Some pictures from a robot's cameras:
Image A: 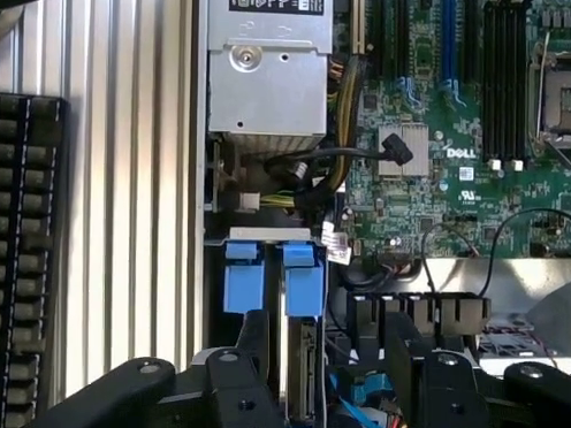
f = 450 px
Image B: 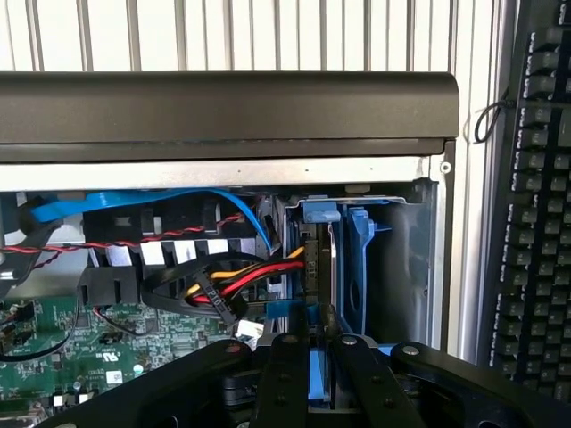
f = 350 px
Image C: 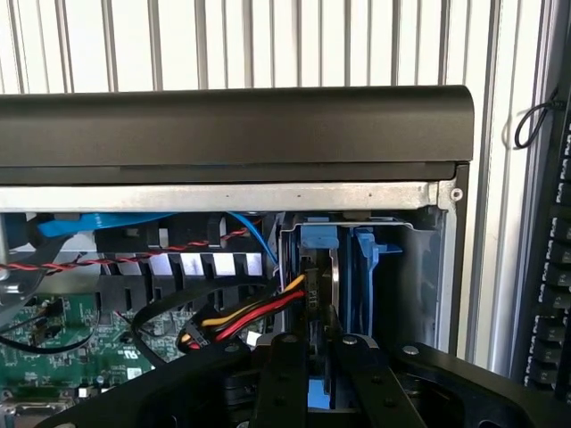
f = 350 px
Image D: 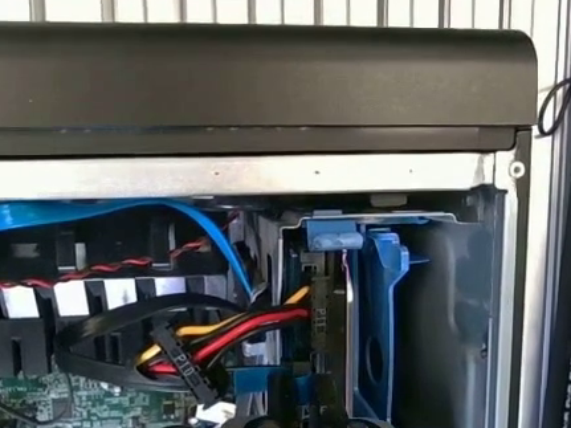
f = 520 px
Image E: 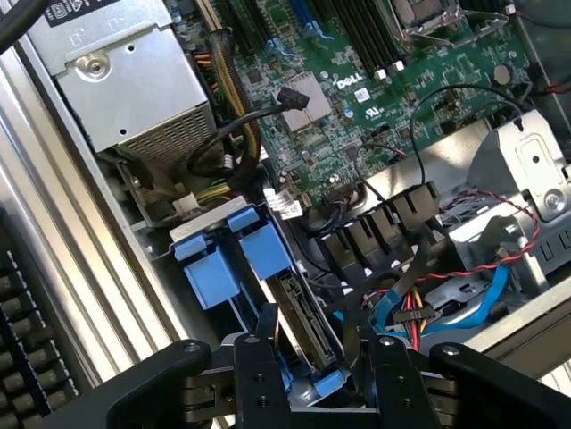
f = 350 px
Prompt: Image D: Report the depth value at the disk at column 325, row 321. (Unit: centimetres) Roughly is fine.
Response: The depth is 17 cm.

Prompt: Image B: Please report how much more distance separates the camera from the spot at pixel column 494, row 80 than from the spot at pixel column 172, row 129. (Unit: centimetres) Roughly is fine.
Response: 19 cm.

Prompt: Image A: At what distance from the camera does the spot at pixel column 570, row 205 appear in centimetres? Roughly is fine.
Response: That's 41 cm.

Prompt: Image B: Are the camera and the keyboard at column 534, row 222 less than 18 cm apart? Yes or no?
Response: No.

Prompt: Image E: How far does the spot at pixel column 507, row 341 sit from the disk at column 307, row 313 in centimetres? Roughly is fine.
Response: My estimate is 12 cm.

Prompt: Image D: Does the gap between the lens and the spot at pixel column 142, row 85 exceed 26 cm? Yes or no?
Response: No.

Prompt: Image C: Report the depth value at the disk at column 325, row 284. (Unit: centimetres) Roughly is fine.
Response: The camera is 17 cm from the disk at column 325, row 284.

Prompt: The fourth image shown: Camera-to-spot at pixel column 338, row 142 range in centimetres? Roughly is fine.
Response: I'd say 15 cm.

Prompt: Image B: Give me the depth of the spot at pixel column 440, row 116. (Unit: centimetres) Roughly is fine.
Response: I'd say 15 cm.

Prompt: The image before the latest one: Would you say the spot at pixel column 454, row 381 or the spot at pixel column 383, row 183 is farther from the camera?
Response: The spot at pixel column 454, row 381, I'd say.

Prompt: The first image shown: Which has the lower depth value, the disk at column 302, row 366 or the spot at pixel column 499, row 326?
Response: That's the disk at column 302, row 366.

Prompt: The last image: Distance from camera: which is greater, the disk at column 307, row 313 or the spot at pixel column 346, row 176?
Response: The more distant is the spot at pixel column 346, row 176.

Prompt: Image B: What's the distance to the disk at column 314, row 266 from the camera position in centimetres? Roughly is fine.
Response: Its depth is about 17 cm.

